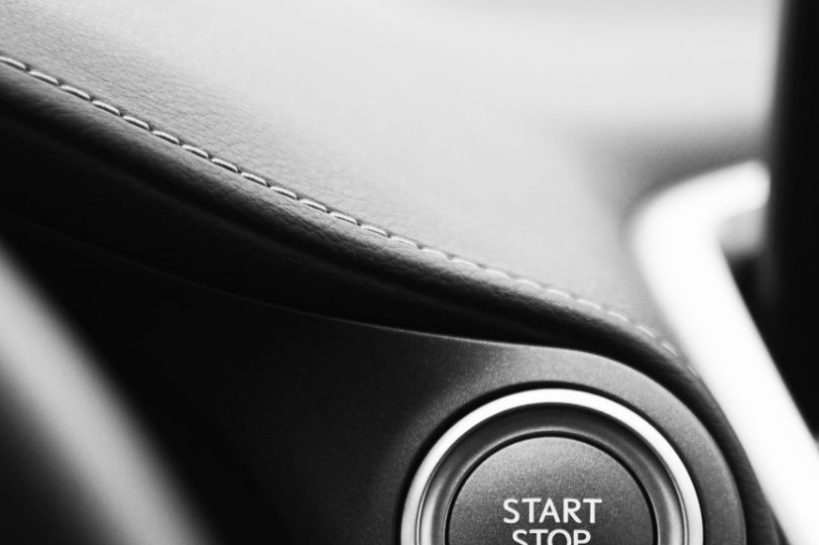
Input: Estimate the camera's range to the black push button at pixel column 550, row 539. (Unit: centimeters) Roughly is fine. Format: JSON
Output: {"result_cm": 30}
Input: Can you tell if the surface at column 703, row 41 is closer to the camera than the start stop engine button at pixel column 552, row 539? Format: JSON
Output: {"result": false}
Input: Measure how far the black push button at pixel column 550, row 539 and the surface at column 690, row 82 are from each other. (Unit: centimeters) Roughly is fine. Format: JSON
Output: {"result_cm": 11}
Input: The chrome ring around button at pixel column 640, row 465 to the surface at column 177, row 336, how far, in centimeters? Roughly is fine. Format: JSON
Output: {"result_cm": 7}
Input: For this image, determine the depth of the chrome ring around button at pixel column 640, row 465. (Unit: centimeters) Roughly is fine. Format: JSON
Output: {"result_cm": 31}
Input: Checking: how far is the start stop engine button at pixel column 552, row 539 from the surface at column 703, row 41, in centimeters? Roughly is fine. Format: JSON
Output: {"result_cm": 13}
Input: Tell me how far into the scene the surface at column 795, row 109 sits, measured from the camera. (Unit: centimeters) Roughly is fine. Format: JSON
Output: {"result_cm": 31}
